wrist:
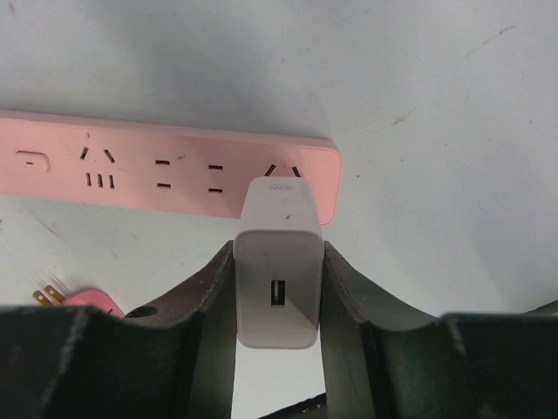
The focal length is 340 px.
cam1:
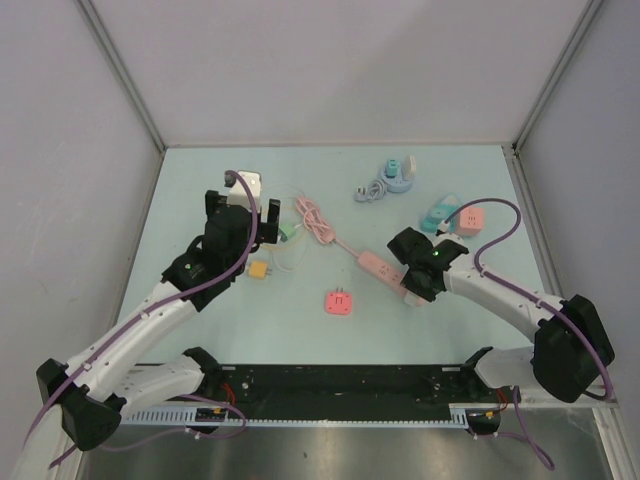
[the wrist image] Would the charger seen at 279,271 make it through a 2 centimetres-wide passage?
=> No.
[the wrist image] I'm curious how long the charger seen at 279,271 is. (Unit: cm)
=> Approximately 7.5 centimetres.
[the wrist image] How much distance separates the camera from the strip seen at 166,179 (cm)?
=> I'd estimate 18.0 centimetres.
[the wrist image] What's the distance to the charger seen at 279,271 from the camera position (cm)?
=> I'd estimate 11.9 centimetres.
